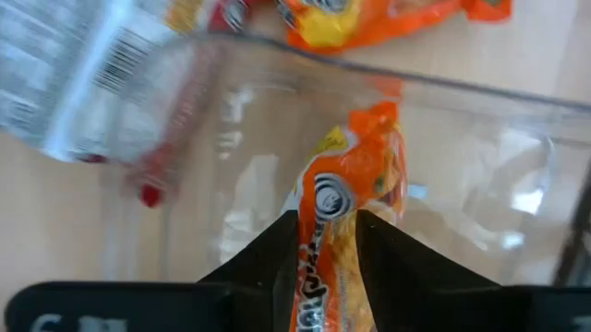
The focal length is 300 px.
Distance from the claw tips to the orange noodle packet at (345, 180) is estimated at 1.7 cm.
